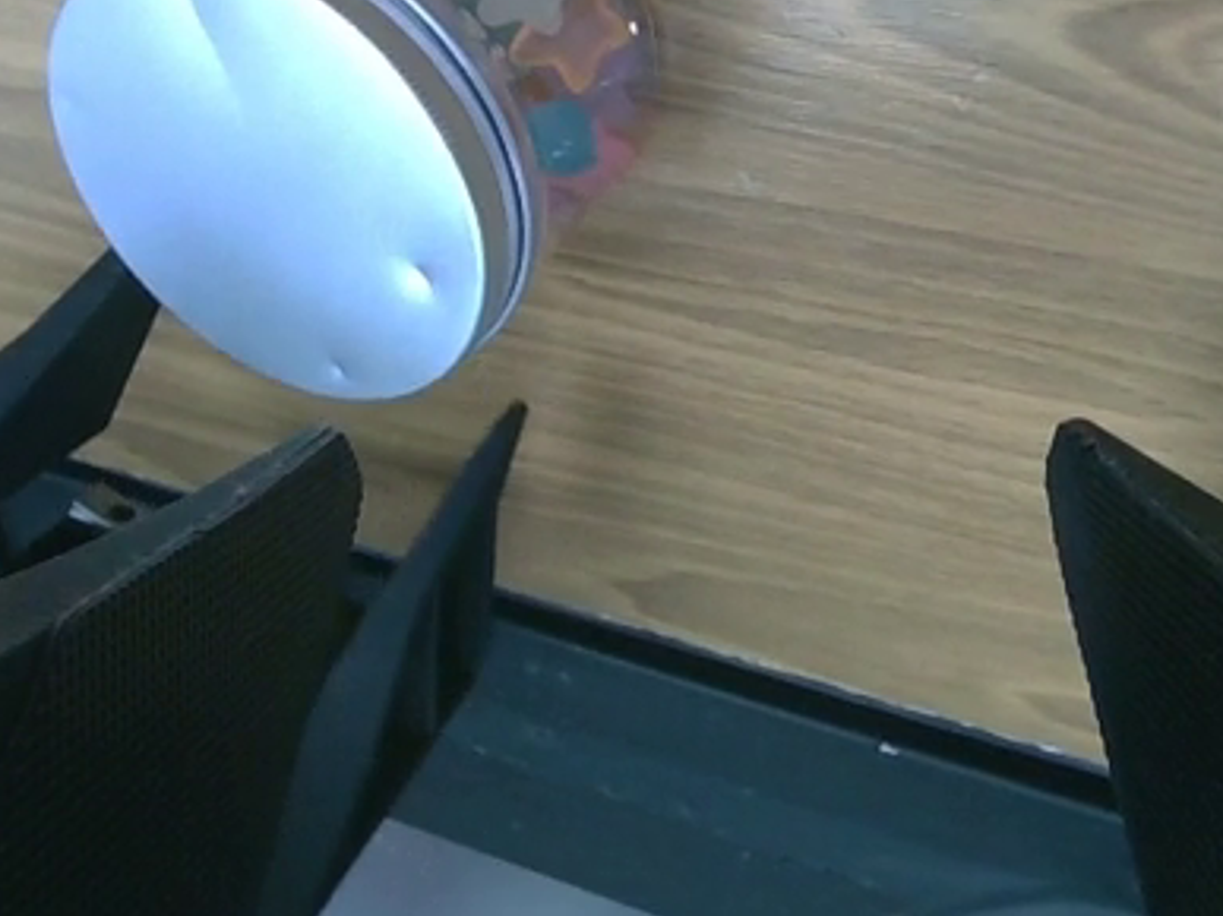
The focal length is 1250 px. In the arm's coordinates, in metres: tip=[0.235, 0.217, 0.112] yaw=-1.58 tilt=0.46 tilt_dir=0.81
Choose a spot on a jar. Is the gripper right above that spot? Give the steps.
Jar: pixel (339, 96)
Where the gripper would land: (895, 119)
Gap right in the image ≈ -0.066 m
Gap up in the image ≈ 0.024 m
Image right, in the arm's axes = (cos(yaw), sin(yaw)) = (cos(-1.58), sin(-1.58)) = (-0.009, -1.000)
Image up, in the arm's axes = (-sin(yaw), cos(yaw)) = (1.000, -0.009)
Move = gap right * image right + gap up * image up = -0.066 * (-0.009, -1.000) + 0.024 * (1.000, -0.009) = (0.025, 0.066) m
Goal = tip + move = (0.235, 0.217) + (0.025, 0.066) = (0.260, 0.283) m
Distance to move = sqrt(0.025^2 + 0.066^2) = 0.071 m
Lined up (within 0.02 m)? 0.071 >= 0.02, so no
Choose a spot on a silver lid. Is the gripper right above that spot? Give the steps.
Silver lid: pixel (289, 153)
Where the gripper would land: (895, 119)
Gap right in the image ≈ -0.078 m
Gap up in the image ≈ 0.013 m, ignoring height (the point only appears below the landing spot because of the viewpoint)
Image right, in the arm's axes = (cos(yaw), sin(yaw)) = (cos(-1.58), sin(-1.58)) = (-0.009, -1.000)
Image up, in the arm's axes = (-sin(yaw), cos(yaw)) = (1.000, -0.009)
Move = gap right * image right + gap up * image up = -0.078 * (-0.009, -1.000) + 0.013 * (1.000, -0.009) = (0.014, 0.078) m
Goal = tip + move = (0.235, 0.217) + (0.014, 0.078) = (0.249, 0.295) m
Distance to move = sqrt(0.014^2 + 0.078^2) = 0.079 m
Lined up (within 0.02 m)? 0.079 >= 0.02, so no
